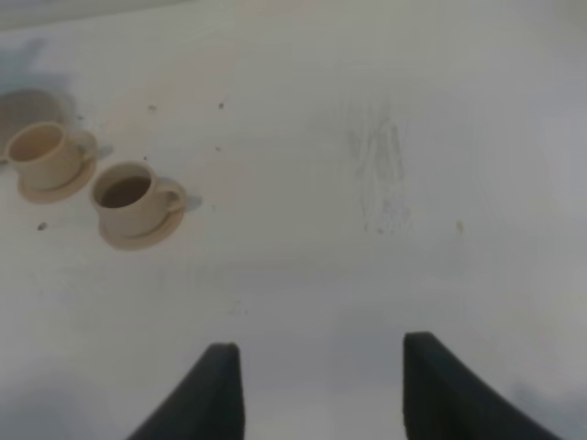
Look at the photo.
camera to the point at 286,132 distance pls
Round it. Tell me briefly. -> Somewhere near 20 inches.
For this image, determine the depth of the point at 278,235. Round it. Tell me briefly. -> Roughly 17 inches from the viewpoint.
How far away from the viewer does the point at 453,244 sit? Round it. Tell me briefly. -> Roughly 16 inches from the viewpoint.
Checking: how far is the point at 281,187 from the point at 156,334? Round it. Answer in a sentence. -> My estimate is 6 inches.
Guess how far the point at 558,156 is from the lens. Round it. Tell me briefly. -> Somewhere near 18 inches.
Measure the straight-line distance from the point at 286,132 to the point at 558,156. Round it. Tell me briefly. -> About 9 inches, straight-line.
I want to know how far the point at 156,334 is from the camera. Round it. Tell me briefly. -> Somewhere near 16 inches.
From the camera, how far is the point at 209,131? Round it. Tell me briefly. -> Estimated at 21 inches.
